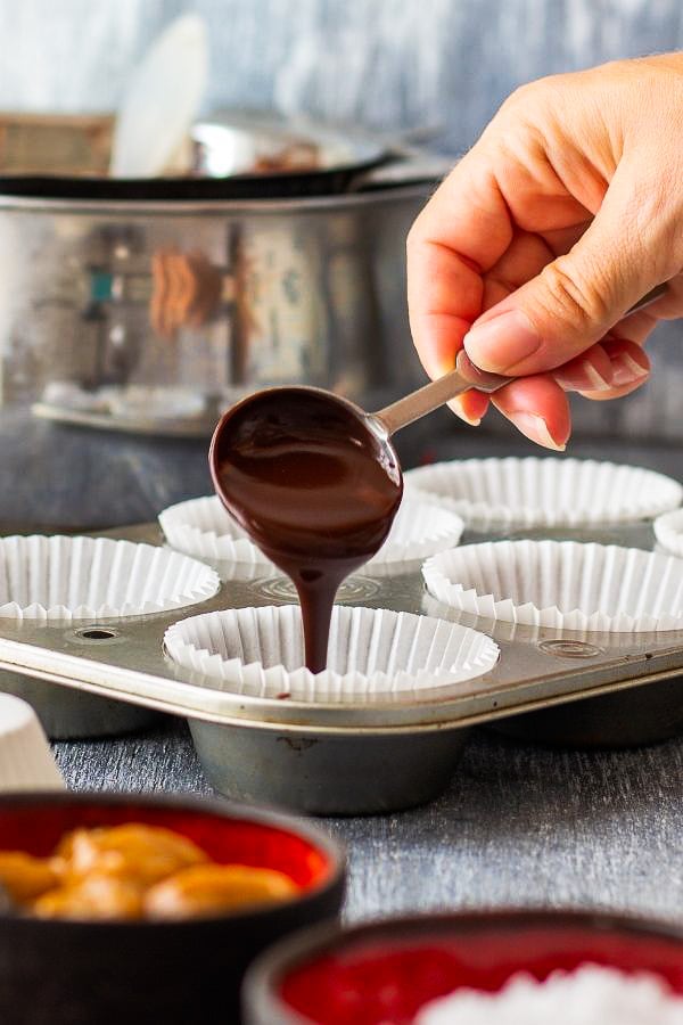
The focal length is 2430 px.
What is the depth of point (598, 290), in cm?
52.2
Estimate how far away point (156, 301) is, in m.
0.661
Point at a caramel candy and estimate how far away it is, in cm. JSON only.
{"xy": [215, 891], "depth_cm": 36.8}
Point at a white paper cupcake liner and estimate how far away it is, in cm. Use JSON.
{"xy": [351, 653], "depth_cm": 53.9}
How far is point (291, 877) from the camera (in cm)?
38.3
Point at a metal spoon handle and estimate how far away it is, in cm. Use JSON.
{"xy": [459, 385], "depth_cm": 53.8}
